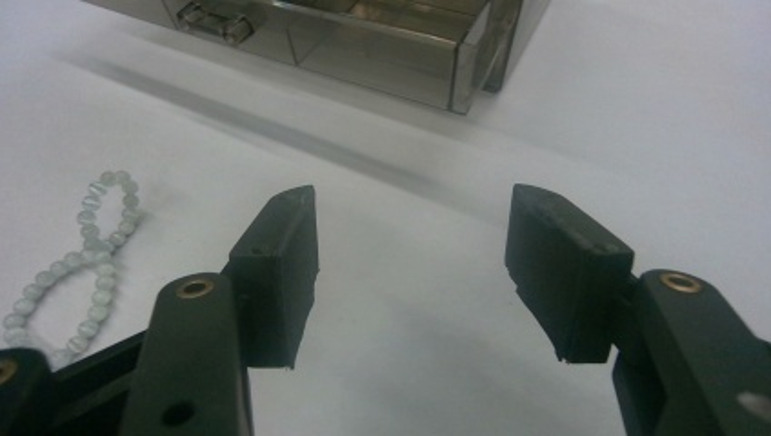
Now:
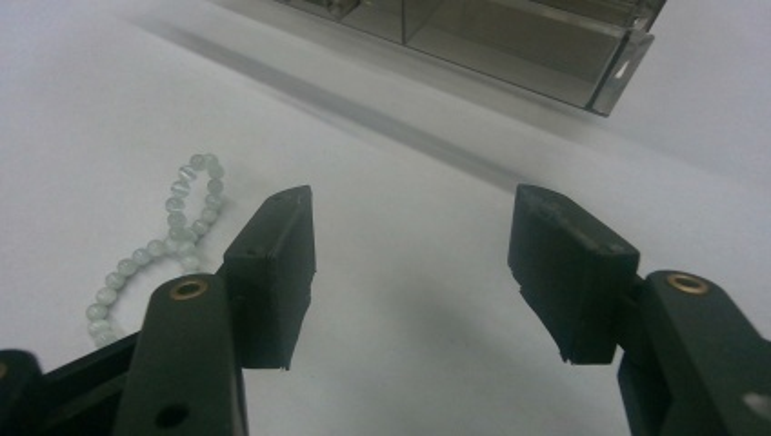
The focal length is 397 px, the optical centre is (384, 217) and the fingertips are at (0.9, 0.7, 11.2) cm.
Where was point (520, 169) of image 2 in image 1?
[413, 169]
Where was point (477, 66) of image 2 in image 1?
[359, 80]
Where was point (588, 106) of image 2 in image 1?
[449, 107]
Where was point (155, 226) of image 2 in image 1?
[70, 238]
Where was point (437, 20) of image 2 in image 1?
[334, 46]
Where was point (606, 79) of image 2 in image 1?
[454, 84]
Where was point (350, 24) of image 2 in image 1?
[251, 51]
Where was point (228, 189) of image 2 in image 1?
[145, 203]
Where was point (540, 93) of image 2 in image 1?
[410, 99]
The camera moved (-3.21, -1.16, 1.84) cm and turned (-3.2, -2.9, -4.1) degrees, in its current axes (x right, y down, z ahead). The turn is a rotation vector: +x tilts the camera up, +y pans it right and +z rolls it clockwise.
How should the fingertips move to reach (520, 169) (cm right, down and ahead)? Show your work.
Same point in image 1: (413, 169)
Lens distortion: small
Without the rotation = (413, 169) rotated by (3.2, 2.9, 4.1) degrees = (438, 149)
Parallax in x = 438 − 520 = -82 px
Pixels from centre = 438 − 384 = 54 px
Depth = (focal length × move right − pixels from centre × move ahead) / parallax = (397 × (-3.21) − 54 × 1.84) / (-82) = (-1274.37 − 99.36) / (-82) = -1373.73 / (-82) = 16.8 cm
Right of the camera = (x − centre x) × depth / focal length = (520 − 384) × 16.8 / 397 = 5.8 cm
Down from the camera = (y − centre y) × depth / focal length = (169 − 217) × 16.8 / 397 = -2.0 cm
Offset = (right, down, depth) − fingertips = (5.8, -2.0, 16.8) − (0.9, 0.7, 11.2) = (4.9, -2.7, 5.6) cm
Between the fingers? no
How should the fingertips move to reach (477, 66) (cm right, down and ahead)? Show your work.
Same point in image 1: (359, 80)
Lens distortion: small
Without the rotation = (359, 80) rotated by (3.2, 2.9, 4.1) degrees = (390, 54)
Parallax in x = 390 − 477 = -87 px
Pixels from centre = 390 − 384 = 6 px
Depth = (focal length × move right − pixels from centre × move ahead) / parallax = (397 × (-3.21) − 6 × 1.84) / (-87) = (-1274.37 − 11.04) / (-87) = -1285.41 / (-87) = 14.8 cm
Right of the camera = (x − centre x) × depth / focal length = (477 − 384) × 14.8 / 397 = 3.5 cm
Down from the camera = (y − centre y) × depth / focal length = (66 − 217) × 14.8 / 397 = -5.6 cm
Offset = (right, down, depth) − fingertips = (3.5, -5.6, 14.8) − (0.9, 0.7, 11.2) = (2.6, -6.3, 3.6) cm
Between the fingers? no
